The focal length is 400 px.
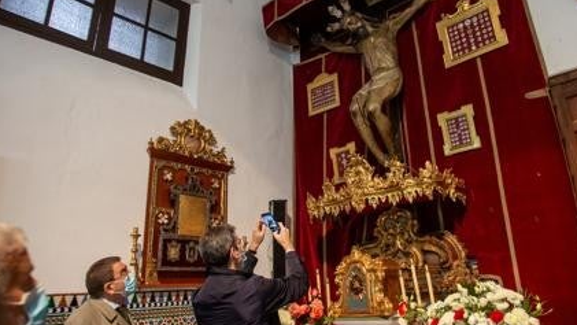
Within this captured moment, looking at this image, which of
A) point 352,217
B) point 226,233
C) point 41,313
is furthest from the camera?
point 352,217

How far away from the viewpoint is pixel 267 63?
5.42 metres

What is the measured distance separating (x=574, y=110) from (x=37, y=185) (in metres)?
4.21

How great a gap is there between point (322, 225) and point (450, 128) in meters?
1.80

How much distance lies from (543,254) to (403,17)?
2.78m

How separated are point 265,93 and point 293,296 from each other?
352cm

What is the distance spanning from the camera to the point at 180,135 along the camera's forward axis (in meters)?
4.10

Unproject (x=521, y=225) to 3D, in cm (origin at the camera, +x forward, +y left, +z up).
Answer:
(315, -197, -53)

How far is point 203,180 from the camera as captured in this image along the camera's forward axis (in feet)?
13.6

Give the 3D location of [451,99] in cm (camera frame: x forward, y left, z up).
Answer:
(391, -165, 63)

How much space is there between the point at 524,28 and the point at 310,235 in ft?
10.0

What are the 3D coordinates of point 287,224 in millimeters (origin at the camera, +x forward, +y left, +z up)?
(4796, 0, -749)

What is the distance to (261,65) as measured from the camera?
5.31 meters

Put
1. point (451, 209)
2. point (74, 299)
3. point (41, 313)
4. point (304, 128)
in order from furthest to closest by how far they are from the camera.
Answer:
point (304, 128) > point (451, 209) > point (74, 299) > point (41, 313)

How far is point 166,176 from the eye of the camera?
385 centimetres

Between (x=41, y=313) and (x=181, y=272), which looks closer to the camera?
(x=41, y=313)

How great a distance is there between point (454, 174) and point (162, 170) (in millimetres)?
2764

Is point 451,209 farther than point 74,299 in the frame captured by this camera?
Yes

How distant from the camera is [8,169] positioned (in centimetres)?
305

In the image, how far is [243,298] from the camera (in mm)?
1895

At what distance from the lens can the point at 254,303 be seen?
1892 millimetres

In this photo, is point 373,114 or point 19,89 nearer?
point 19,89

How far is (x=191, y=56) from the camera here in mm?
4638
